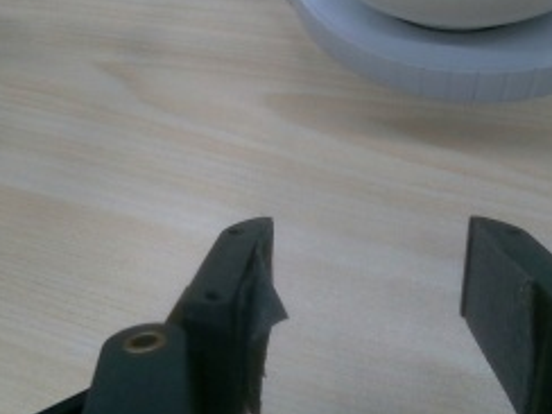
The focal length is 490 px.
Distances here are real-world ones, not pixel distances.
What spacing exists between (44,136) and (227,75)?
0.271ft

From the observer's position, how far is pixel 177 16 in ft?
0.798

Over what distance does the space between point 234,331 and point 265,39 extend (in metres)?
0.176

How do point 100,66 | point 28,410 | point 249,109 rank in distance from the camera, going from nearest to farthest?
point 28,410 → point 249,109 → point 100,66

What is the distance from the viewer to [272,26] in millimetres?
226

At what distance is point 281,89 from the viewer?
0.205 m

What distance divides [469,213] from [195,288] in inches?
4.47

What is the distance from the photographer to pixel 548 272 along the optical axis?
0.074 meters

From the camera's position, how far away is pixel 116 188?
0.650 feet

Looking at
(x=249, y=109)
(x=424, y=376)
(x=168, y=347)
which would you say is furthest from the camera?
(x=249, y=109)

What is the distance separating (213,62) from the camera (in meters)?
0.222

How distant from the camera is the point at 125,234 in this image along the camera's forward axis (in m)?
0.187

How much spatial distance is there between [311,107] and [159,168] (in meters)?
0.064

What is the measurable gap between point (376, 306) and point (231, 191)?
0.227 feet

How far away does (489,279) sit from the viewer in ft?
0.294

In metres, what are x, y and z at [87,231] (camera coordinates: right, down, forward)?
(-0.070, 0.009, 0.191)

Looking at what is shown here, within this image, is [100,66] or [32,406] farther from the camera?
[100,66]

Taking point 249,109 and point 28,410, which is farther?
point 249,109

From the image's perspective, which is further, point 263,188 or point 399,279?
point 263,188

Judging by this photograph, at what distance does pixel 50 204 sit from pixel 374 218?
12.6 centimetres

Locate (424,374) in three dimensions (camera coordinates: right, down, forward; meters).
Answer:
(0.043, 0.049, 0.138)

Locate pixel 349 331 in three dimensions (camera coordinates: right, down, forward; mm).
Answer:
(23, 38, 149)

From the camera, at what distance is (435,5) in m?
0.154
